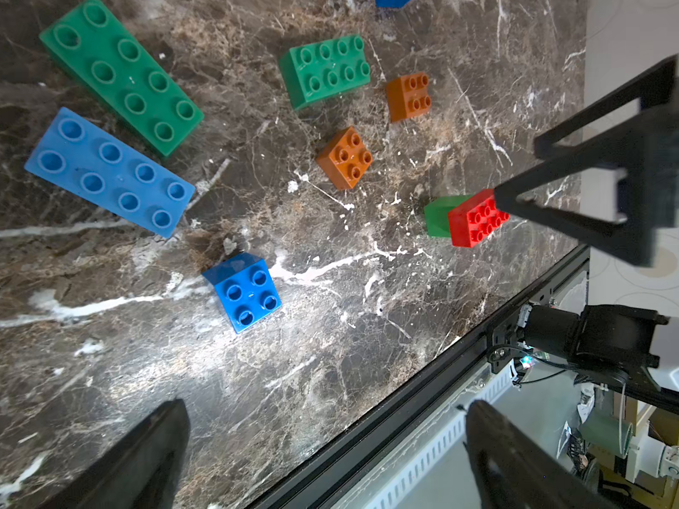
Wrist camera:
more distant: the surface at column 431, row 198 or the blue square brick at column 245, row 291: The surface at column 431, row 198
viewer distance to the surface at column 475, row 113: 34.7 cm
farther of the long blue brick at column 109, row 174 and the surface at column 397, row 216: The surface at column 397, row 216
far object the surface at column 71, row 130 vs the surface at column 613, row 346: The surface at column 613, row 346
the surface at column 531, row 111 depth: 42.7 cm
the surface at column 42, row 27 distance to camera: 12.9 cm
